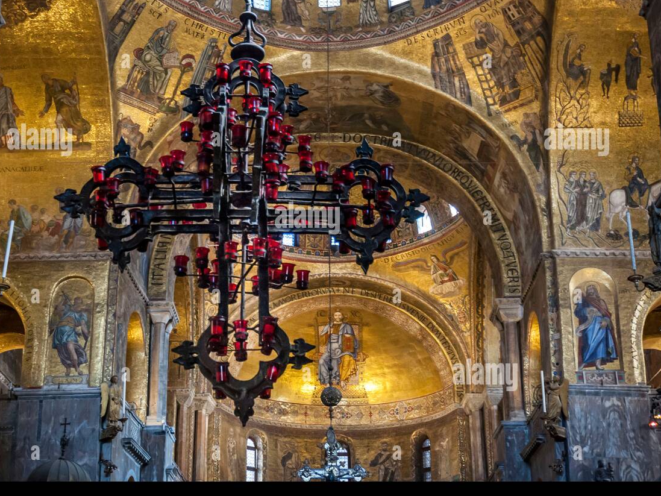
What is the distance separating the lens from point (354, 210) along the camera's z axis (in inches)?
390

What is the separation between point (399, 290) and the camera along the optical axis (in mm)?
26734

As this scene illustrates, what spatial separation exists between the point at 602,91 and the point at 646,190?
5.84 feet

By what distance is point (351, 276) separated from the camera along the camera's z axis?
26.7 metres

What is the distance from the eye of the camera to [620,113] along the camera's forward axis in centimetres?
1737

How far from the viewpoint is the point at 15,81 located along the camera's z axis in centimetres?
1681

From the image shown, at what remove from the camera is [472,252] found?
2505 centimetres

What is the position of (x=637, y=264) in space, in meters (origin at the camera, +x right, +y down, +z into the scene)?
(4.90, 0.27, 16.99)

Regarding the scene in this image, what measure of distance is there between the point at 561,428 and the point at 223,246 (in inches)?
319

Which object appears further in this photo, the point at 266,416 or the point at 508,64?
the point at 266,416

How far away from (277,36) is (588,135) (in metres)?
5.81

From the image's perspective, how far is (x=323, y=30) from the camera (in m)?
19.4

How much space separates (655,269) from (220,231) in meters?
8.88

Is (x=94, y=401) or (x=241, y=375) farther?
(x=241, y=375)

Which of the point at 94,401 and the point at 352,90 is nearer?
the point at 94,401

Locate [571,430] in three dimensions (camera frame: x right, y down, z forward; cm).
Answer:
(360, 273, 1588)

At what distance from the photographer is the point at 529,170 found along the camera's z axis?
18.2m

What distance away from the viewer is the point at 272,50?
1909cm

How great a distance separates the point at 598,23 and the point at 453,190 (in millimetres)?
4801

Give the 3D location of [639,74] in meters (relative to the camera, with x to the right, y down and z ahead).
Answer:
(4.96, -2.79, 17.08)

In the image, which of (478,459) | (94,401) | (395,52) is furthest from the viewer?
(478,459)

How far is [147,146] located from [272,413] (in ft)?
37.4

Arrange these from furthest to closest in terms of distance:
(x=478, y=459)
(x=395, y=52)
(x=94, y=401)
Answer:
(x=478, y=459) > (x=395, y=52) > (x=94, y=401)
